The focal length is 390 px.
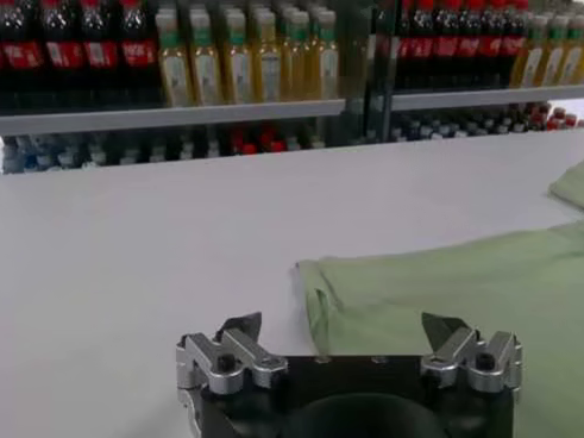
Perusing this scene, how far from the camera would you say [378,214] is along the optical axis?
409mm

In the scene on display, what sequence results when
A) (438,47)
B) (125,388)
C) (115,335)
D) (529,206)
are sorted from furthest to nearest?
(438,47), (529,206), (115,335), (125,388)

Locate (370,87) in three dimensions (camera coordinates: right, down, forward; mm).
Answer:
(187, -310, 921)

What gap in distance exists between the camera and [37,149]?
3.479ft

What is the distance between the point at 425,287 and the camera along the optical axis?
1.033 feet

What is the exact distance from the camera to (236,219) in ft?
1.31

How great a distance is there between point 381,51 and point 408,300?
74.5cm

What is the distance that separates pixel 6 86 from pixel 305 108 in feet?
2.08

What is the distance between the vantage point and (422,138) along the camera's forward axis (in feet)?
3.88

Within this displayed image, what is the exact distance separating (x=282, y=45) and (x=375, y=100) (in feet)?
0.83

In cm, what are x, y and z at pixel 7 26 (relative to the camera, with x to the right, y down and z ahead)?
(-54.3, -36.7, 79.2)

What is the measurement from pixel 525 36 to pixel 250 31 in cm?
76.0

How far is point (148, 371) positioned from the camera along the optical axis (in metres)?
0.25

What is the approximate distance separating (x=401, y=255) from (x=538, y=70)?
1.10 m

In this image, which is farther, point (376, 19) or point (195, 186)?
point (376, 19)

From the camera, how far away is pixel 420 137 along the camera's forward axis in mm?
1189

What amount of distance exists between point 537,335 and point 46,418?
322 millimetres

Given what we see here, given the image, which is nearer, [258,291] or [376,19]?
[258,291]

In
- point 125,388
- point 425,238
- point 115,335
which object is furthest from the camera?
point 425,238

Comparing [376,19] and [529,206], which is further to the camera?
[376,19]

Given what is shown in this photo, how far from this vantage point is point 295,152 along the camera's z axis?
0.54m

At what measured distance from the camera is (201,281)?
0.32m

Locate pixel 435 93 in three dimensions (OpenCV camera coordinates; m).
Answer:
(0.396, -0.344, 1.057)
